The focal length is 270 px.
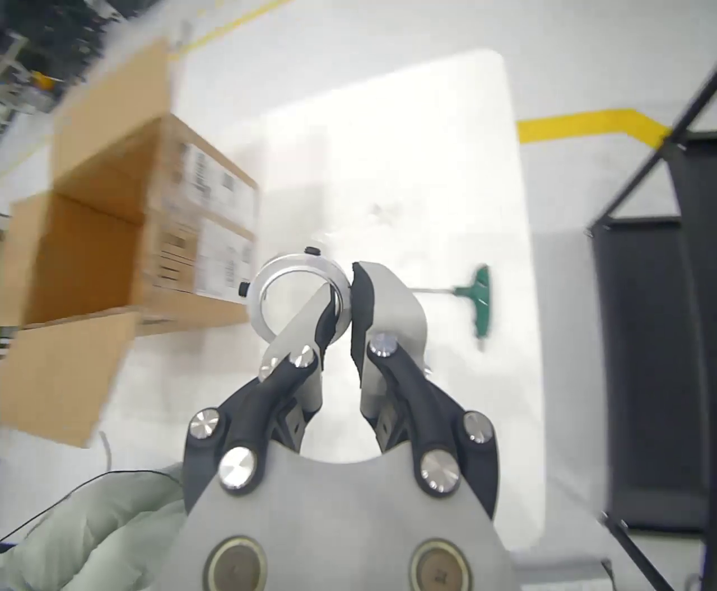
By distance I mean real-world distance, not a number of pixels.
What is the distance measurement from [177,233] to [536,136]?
3.686 feet

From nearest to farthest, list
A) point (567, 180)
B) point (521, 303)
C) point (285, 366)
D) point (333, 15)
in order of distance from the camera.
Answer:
point (285, 366) → point (521, 303) → point (567, 180) → point (333, 15)

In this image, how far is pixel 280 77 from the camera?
140.4 cm

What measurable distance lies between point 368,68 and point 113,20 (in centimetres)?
375.3

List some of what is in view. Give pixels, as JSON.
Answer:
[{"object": "metal ring", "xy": [291, 264]}]

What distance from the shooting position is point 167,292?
0.894 feet

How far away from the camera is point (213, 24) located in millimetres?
1820

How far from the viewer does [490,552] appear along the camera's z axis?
4.4 centimetres

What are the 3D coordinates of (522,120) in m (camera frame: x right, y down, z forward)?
(0.627, -0.581, 0.912)

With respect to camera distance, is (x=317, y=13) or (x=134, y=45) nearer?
(x=317, y=13)

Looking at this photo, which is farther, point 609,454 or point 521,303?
point 609,454

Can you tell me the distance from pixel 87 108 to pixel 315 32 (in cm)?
154.7

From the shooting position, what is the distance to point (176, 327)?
376mm

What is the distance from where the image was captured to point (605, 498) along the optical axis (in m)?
0.605

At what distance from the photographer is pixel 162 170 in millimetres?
281

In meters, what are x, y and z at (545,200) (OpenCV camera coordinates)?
(0.635, -0.263, 0.828)

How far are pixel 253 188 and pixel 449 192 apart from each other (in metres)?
0.298

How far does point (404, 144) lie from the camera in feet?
1.187
